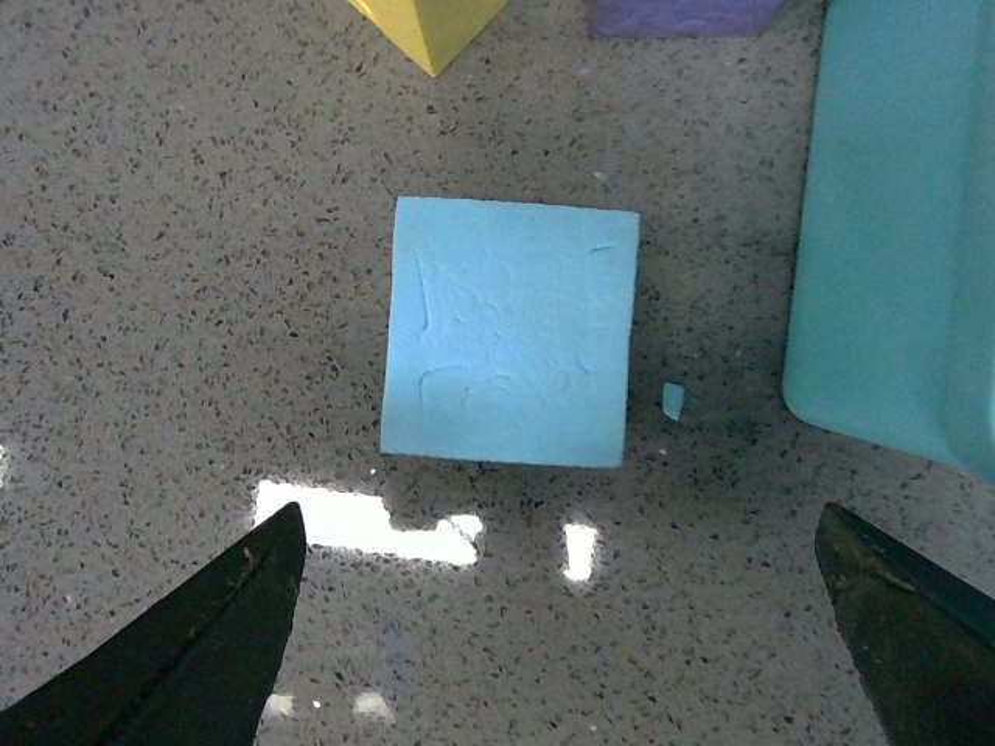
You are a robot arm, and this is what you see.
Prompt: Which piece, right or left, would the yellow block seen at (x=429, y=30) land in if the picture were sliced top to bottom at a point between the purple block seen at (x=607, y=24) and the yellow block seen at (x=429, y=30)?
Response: left

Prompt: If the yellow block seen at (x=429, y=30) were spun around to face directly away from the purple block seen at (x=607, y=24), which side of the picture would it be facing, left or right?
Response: left

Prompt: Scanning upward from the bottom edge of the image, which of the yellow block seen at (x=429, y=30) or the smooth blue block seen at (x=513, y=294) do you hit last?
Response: the yellow block

